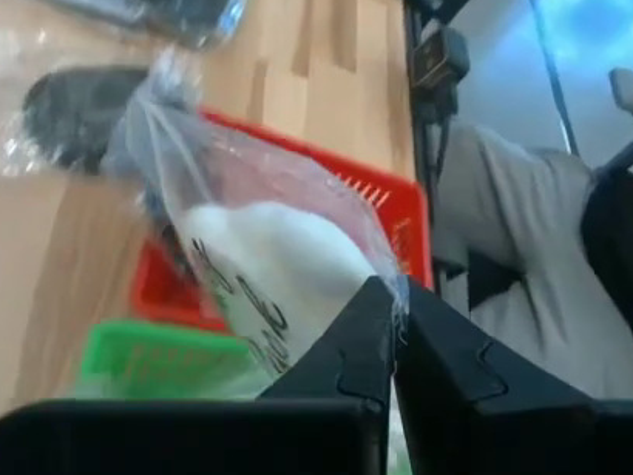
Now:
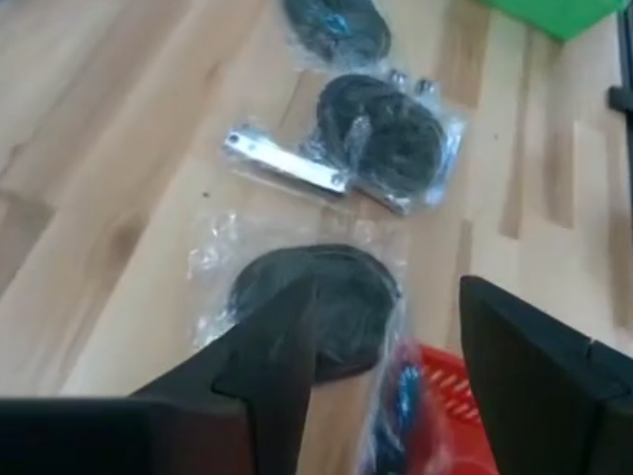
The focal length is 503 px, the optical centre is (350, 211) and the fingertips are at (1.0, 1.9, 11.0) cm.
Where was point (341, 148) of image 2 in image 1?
out of view
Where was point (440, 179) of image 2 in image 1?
[230, 19]
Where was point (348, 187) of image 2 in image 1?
[140, 19]
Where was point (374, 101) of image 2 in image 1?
out of view
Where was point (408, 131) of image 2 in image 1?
out of view
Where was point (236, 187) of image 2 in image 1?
[23, 13]
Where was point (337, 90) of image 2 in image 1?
out of view
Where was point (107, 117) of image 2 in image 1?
out of view
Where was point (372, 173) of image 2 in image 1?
[163, 8]
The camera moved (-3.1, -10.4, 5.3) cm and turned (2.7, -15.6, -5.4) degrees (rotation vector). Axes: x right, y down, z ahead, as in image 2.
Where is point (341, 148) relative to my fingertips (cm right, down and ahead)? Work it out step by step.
Same point in image 1: out of view, so can't triangulate
Depth ≈ 30.5 cm
Right of the camera = (x − centre x) × depth ÷ focal length = (341 − 350) × 30.5 ÷ 503 = -0.5 cm
Down from the camera = (y − centre y) × depth ÷ focal length = (148 − 211) × 30.5 ÷ 503 = -3.8 cm
Offset = (right, down, depth) − fingertips = (-0.5, -3.8, 30.5) − (1.0, 1.9, 11.0) = (-1.5, -5.7, 19.5) cm
Would closing now pinch that exact spot? no
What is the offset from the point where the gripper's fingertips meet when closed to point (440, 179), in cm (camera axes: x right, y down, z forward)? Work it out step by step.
Same point in image 1: (230, 19)
Lens distortion: small
Corrected for the turn = (230, 19) rotated by (-2.7, 15.6, 5.4) degrees = (386, 46)
Disparity in y = 46 − 179 = -133 px
Pixels from centre = 46 − 211 = -165 px
Depth = (focal length × move down − pixels from centre × move ahead) ÷ disparity = (503 × (-10.4) − (-165) × 5.3) ÷ (-133) = (-5231.2 − (-874.5)) ÷ (-133) = -4356.7 ÷ (-133) = 32.8 cm
Right of the camera = (x − centre x) × depth ÷ focal length = (440 − 350) × 32.8 ÷ 503 = 5.9 cm
Down from the camera = (y − centre y) × depth ÷ focal length = (179 − 211) × 32.8 ÷ 503 = -2.1 cm
Offset = (right, down, depth) − fingertips = (5.9, -2.1, 32.8) − (1.0, 1.9, 11.0) = (4.9, -4.0, 21.8) cm
Would closing now pinch that exact spot? no
